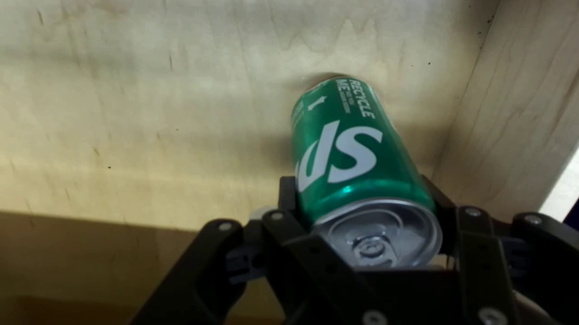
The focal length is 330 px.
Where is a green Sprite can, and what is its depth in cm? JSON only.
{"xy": [367, 203], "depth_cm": 12.2}
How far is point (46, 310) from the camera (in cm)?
32.2
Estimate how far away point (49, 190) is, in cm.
25.1
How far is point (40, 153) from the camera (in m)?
0.234
